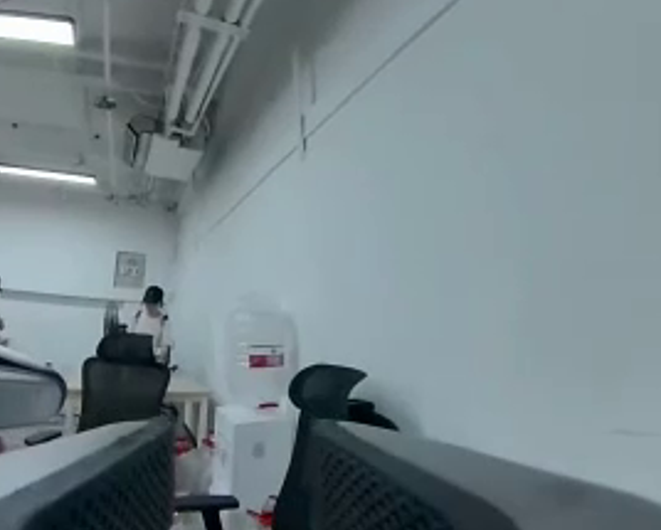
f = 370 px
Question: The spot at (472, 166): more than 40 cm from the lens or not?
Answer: Yes

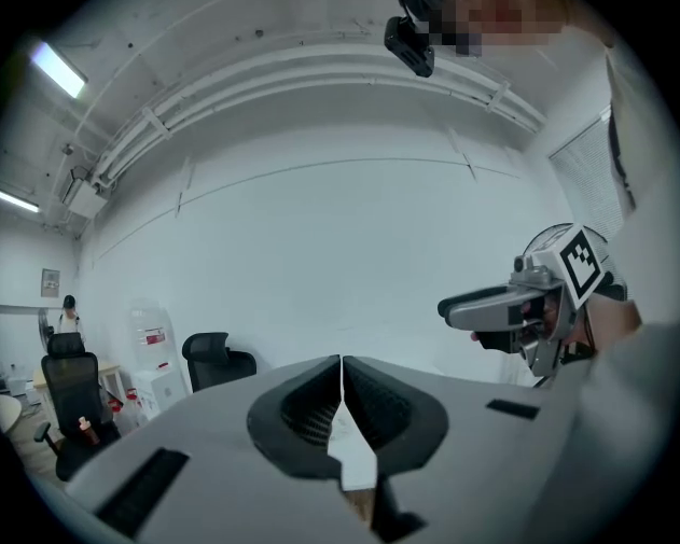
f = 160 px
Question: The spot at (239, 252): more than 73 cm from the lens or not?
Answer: Yes

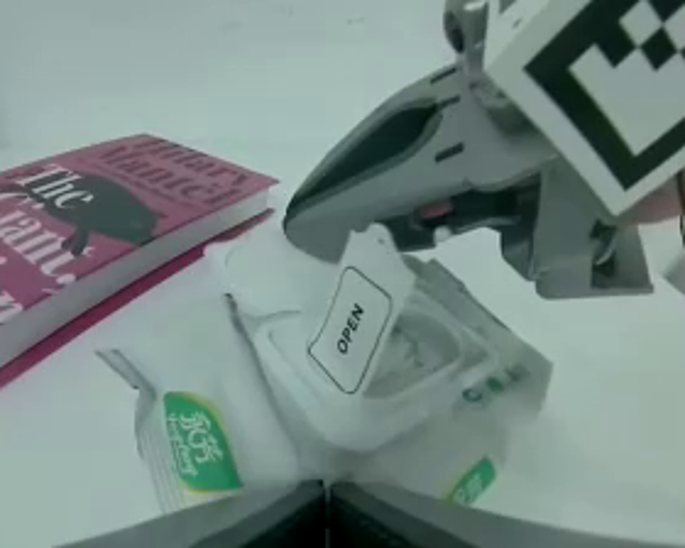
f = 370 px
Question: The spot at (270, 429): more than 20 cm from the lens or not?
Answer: No

